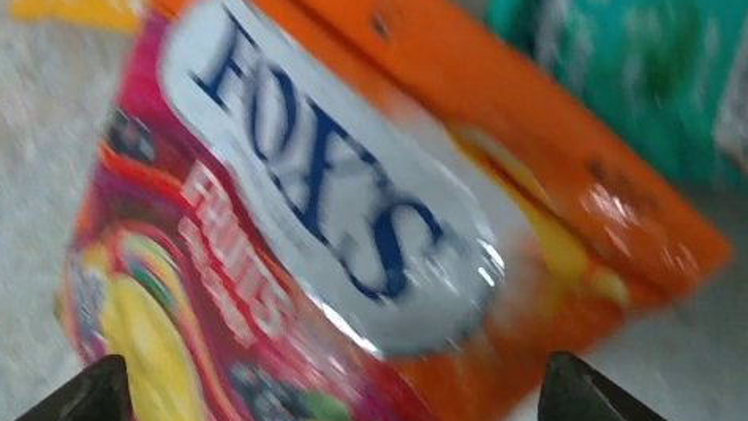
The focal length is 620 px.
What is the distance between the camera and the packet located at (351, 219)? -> Roughly 110 millimetres
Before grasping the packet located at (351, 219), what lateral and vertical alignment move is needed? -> Right by 3 millimetres, then up by 16 millimetres
